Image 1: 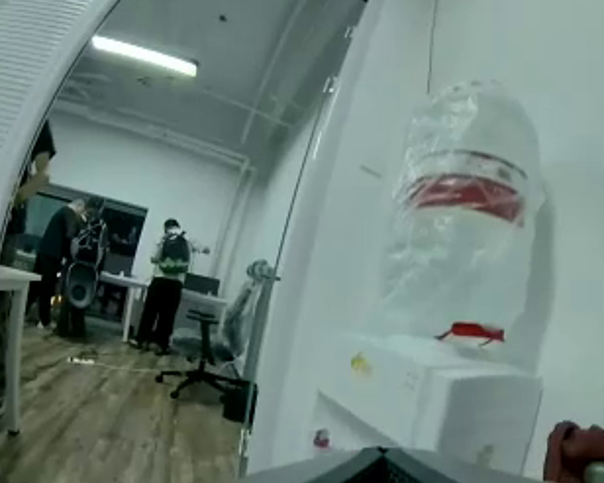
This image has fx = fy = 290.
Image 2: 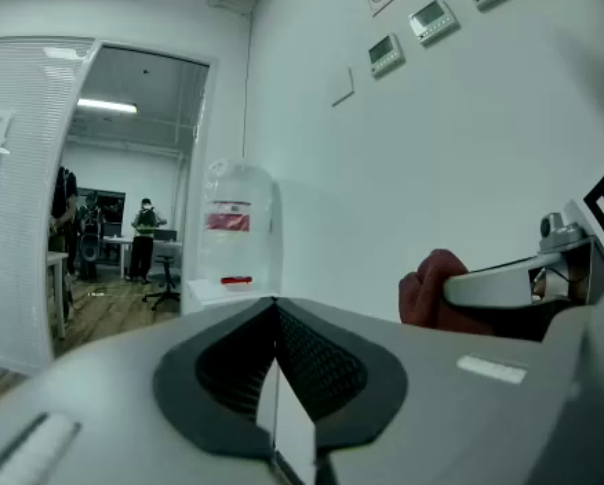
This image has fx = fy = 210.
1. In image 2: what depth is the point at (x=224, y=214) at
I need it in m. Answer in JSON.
{"result_m": 0.661}
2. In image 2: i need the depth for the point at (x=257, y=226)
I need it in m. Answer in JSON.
{"result_m": 0.715}
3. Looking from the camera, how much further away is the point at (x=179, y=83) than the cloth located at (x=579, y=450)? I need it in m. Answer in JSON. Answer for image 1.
{"result_m": 3.438}
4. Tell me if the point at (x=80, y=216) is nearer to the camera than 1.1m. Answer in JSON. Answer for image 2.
{"result": false}
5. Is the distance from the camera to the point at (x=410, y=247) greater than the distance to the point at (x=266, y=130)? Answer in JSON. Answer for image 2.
{"result": false}
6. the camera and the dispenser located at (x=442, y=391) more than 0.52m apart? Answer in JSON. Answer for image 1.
{"result": false}
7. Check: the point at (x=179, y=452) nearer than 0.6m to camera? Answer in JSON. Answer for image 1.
{"result": false}
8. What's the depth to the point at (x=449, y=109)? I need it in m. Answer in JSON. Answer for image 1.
{"result_m": 0.441}
